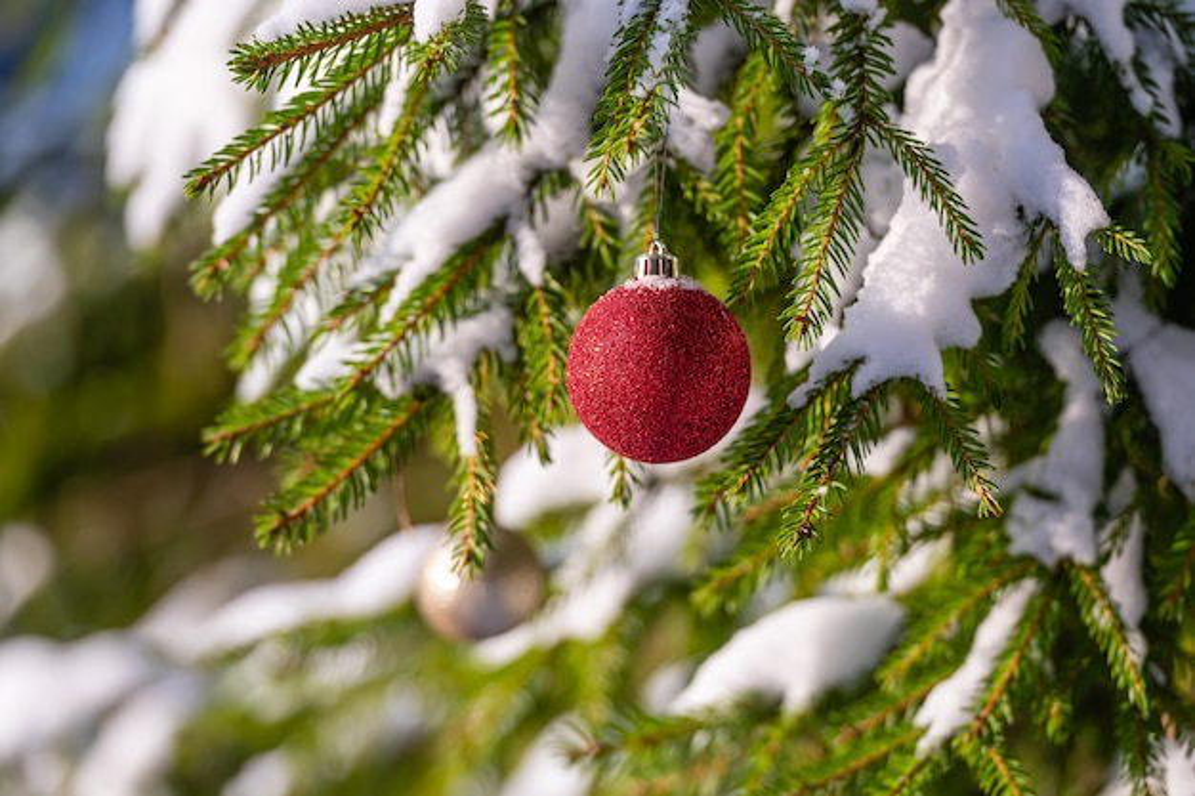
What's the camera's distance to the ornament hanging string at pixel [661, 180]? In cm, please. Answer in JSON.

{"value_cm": 59.8}

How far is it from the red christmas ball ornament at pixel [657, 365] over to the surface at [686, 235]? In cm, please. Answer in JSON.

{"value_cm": 13.9}

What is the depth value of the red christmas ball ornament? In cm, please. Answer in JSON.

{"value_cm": 54.9}

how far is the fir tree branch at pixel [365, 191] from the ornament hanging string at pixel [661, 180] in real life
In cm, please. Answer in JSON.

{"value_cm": 10.4}

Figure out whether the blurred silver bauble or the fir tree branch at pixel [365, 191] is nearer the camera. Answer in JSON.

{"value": "fir tree branch"}

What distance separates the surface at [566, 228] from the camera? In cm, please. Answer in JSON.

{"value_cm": 67.0}

